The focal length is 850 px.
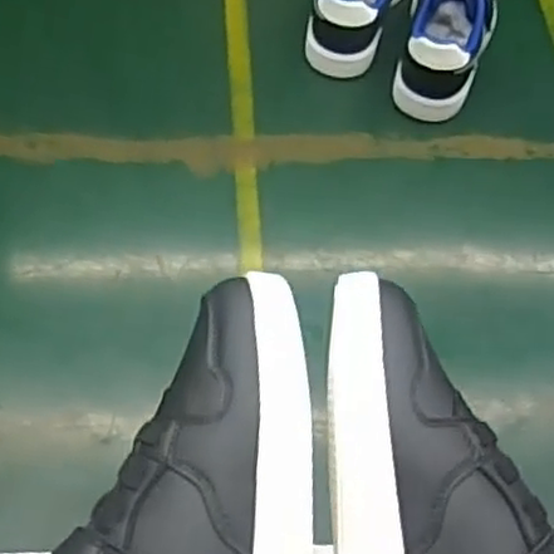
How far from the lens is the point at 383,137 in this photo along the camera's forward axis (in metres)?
0.838

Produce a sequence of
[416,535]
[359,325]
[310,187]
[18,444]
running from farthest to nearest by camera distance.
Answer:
[310,187] → [18,444] → [359,325] → [416,535]

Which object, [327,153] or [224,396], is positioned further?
[327,153]

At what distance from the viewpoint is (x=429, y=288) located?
2.441ft

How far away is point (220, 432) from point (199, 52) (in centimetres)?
64.0

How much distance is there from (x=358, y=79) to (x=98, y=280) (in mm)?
357

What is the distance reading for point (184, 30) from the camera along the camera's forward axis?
89.8cm

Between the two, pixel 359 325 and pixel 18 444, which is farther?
pixel 18 444

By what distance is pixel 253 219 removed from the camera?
77.0 centimetres

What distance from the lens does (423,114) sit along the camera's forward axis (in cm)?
85.4

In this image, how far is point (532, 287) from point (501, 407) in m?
0.122

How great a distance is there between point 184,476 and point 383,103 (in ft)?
2.086

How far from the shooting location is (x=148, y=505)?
11.86 inches

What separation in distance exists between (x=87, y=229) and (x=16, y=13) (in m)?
0.292

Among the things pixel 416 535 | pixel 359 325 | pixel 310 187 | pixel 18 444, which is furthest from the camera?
pixel 310 187

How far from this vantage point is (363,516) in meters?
0.313

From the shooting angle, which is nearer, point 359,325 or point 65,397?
point 359,325

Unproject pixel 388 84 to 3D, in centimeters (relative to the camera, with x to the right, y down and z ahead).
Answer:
(11.5, -19.9, 88.1)

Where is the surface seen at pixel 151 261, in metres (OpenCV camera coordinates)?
(-0.109, -0.013, 0.737)

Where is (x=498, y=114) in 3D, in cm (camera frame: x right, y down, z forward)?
(25.4, -18.7, 98.1)

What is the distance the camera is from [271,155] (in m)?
0.808

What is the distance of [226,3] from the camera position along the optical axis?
91.9cm

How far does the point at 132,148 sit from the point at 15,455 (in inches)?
12.23
